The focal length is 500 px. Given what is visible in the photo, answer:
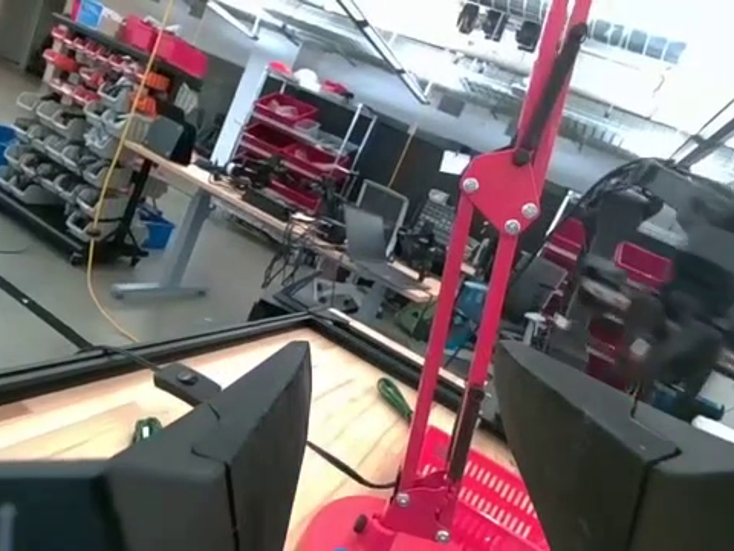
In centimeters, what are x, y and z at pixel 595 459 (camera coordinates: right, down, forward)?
(3.2, 2.6, 7.0)

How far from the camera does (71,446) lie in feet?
1.145

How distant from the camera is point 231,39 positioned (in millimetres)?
5441

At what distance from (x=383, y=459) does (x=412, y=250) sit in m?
2.156

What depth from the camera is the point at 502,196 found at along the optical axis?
1.002 ft

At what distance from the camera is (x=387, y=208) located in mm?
3680

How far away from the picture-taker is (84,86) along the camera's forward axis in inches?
115.07

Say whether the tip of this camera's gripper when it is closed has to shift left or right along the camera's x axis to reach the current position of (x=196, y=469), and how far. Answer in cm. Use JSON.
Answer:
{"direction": "left", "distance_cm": 2.8}

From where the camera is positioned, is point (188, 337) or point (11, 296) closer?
point (188, 337)

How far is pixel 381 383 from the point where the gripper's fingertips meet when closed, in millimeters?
619

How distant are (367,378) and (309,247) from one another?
1.549 metres

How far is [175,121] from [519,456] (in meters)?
2.853

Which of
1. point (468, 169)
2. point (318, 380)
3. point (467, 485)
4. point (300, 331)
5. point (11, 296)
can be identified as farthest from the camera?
point (11, 296)

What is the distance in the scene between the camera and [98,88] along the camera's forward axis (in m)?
2.802

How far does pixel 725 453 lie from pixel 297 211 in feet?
8.455

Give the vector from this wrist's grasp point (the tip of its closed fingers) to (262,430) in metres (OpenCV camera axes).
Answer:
(-0.024, 0.002, -0.040)

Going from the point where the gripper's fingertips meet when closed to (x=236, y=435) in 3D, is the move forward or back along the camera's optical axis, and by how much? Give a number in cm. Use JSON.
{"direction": "back", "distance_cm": 4.5}

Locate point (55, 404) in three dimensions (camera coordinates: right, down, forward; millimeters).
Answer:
(-244, 101, 381)

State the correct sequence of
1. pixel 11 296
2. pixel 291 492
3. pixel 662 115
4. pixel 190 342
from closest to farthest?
1. pixel 291 492
2. pixel 190 342
3. pixel 11 296
4. pixel 662 115

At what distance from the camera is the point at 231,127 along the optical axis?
5.379 meters

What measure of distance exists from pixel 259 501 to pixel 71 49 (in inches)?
146.18

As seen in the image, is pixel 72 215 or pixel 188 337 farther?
pixel 72 215

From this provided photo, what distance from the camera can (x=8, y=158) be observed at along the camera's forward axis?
304.8 cm

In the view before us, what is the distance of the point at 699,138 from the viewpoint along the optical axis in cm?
432.6

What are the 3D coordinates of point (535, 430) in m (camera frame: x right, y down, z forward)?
(0.030, 0.027, 0.087)

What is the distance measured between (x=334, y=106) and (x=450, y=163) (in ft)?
4.749
